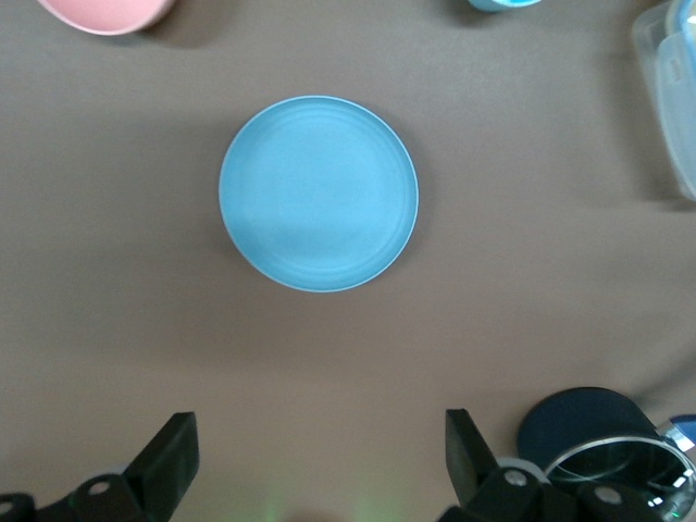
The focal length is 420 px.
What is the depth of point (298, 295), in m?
0.485
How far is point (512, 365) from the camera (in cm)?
50.3
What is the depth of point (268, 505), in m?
0.607
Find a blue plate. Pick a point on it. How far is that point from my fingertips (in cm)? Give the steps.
Where the fingertips would meet: pixel (323, 415), depth ≈ 16.4 cm
Blue plate: pixel (318, 195), depth ≈ 44.0 cm
Ahead = object depth - fingertip depth = 44.0 - 16.4 = 27.6 cm
Right of the fingertips ≈ -2.3 cm
Down from the fingertips ≈ -13.0 cm
Distance = sqrt(ahead^2 + right^2 + down^2) = sqrt(27.6^2 + (-2.3)^2 + (-13.0)^2) = 30.6 cm
